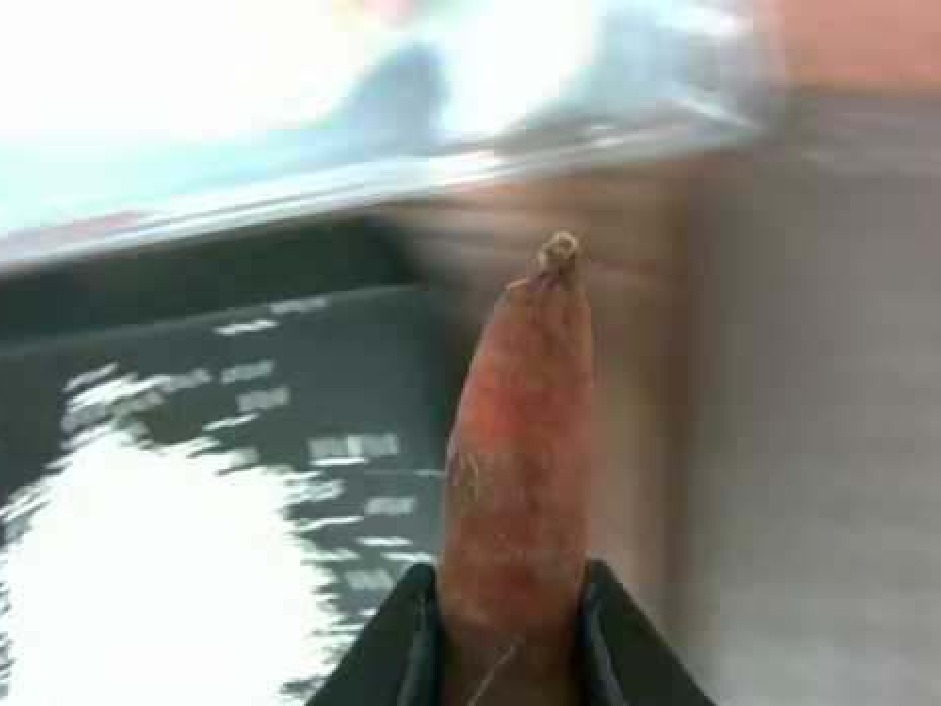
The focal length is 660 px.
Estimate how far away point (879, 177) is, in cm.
20.7
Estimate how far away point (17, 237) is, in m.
0.245
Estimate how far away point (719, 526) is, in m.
0.197
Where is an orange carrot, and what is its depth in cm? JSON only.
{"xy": [508, 579], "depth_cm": 7.7}
